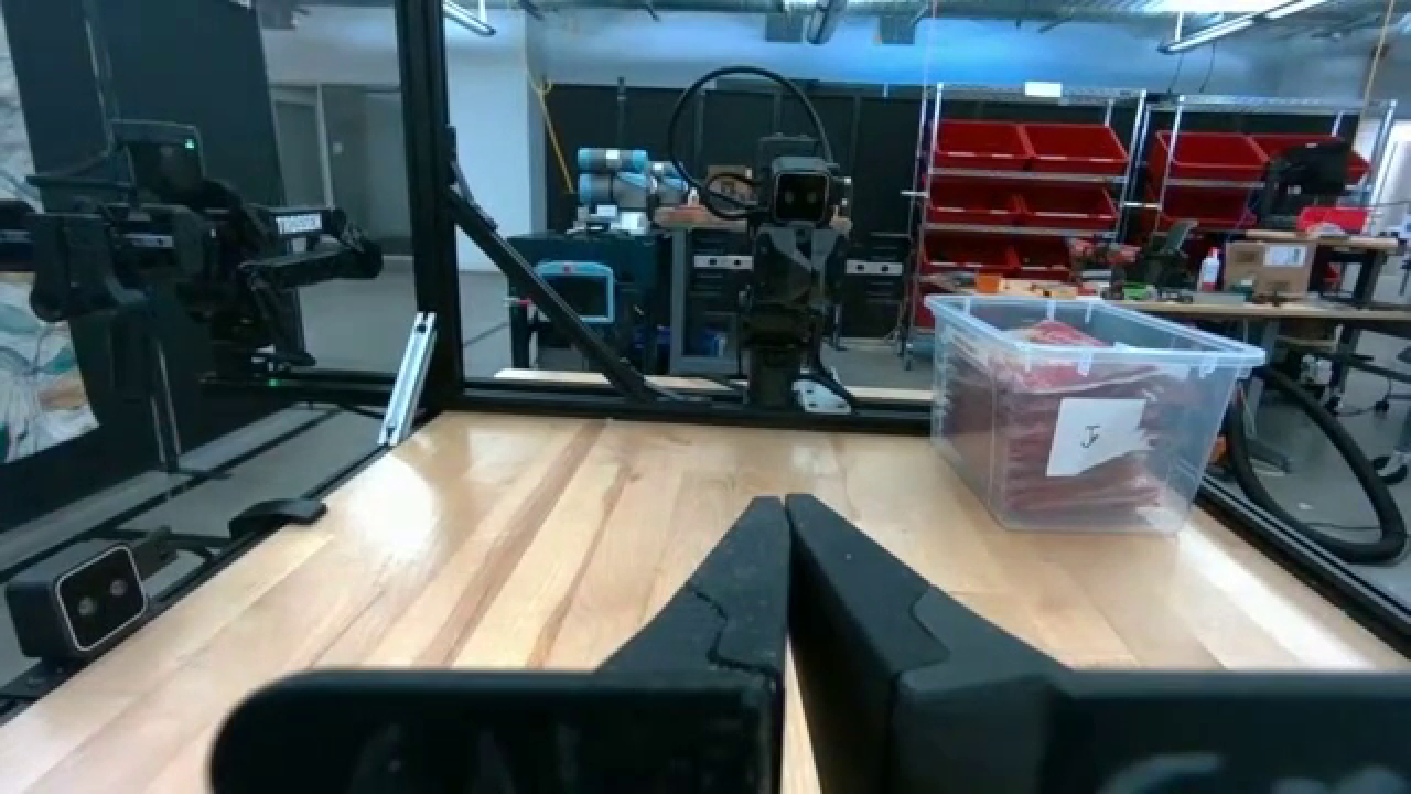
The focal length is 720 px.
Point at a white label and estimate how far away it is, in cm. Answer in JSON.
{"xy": [1099, 433], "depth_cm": 51.2}
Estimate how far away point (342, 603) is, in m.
0.424
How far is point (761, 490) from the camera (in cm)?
60.2
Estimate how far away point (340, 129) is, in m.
4.581
